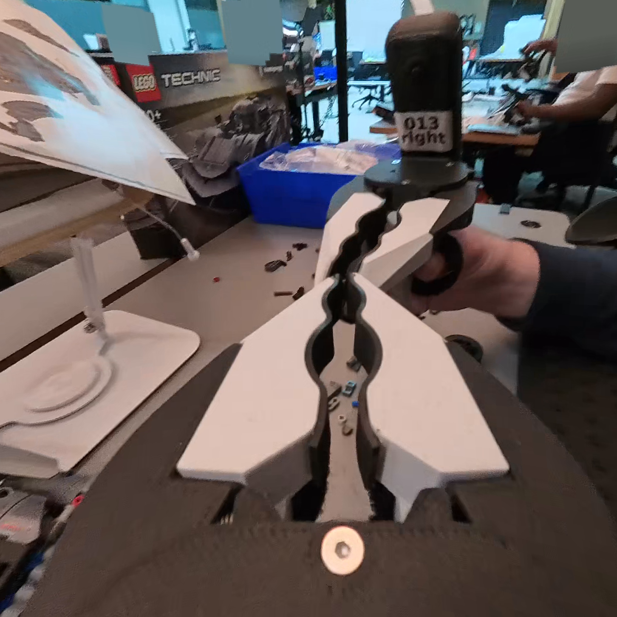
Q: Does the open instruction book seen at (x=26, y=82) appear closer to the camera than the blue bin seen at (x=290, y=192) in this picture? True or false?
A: true
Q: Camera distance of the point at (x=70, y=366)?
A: That's 0.377 m.
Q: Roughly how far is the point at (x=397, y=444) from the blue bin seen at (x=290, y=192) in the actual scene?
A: Approximately 0.580 m.
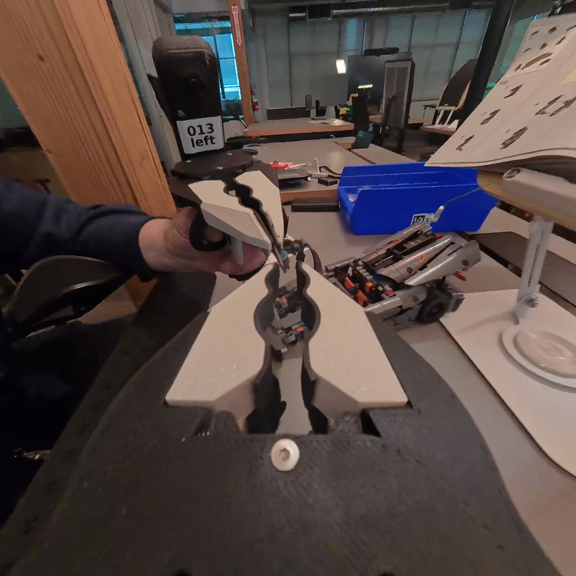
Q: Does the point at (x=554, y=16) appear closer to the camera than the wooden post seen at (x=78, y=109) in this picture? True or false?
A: true
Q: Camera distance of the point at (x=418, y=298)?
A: That's 0.296 m.
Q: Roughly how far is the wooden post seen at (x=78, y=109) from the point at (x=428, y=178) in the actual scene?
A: Approximately 0.812 m.
